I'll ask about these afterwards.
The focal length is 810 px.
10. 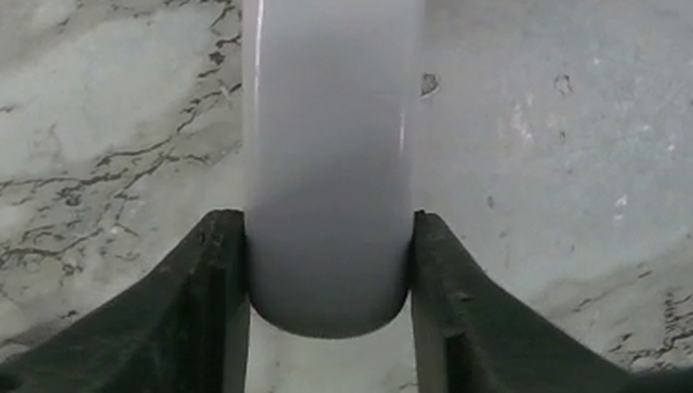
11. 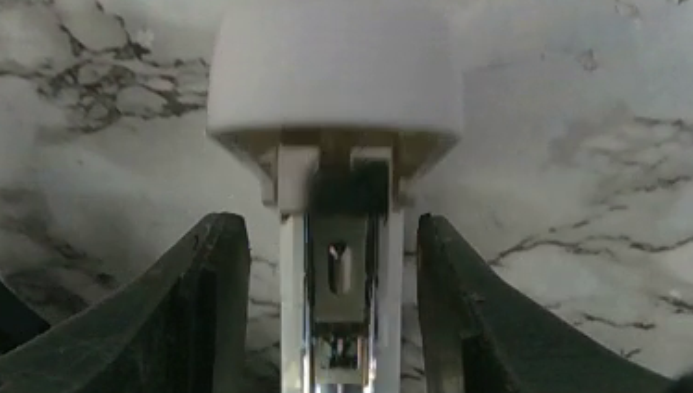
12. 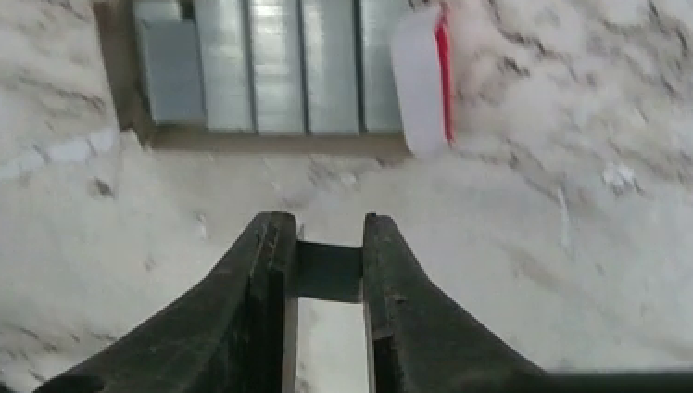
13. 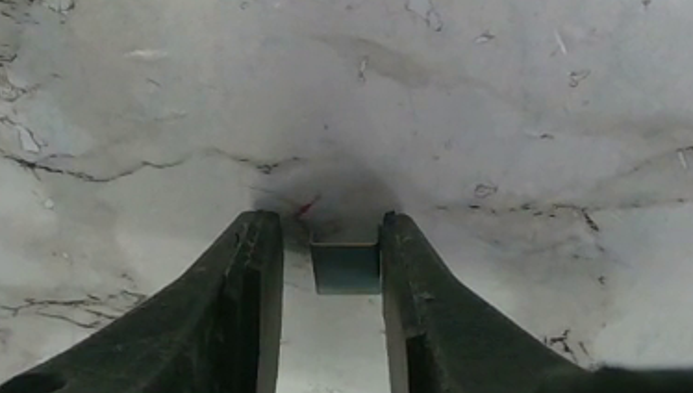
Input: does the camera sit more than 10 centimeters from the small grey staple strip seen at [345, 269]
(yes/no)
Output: Yes.
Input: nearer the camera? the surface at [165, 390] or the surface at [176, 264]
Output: The surface at [165, 390].
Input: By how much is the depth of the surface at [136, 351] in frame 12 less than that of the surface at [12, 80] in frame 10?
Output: 7.9 centimeters.
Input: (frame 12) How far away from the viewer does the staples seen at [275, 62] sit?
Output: 19.3 centimeters.
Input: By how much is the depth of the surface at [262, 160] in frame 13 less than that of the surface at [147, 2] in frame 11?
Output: 6.3 centimeters.
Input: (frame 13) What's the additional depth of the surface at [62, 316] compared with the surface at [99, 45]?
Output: 4.2 centimeters.
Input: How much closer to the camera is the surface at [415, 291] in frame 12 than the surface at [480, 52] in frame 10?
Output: 5.6 centimeters.
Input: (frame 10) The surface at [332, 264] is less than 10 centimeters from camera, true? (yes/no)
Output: No.
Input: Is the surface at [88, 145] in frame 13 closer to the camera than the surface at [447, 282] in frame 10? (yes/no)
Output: No.
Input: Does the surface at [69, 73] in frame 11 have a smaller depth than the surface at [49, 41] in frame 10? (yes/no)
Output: No.
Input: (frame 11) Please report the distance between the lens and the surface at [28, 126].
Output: 23.3 centimeters.
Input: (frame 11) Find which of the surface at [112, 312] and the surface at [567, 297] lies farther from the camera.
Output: The surface at [567, 297].
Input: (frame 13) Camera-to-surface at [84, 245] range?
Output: 16.0 centimeters.
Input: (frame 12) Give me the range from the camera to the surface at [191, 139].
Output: 20.5 centimeters.
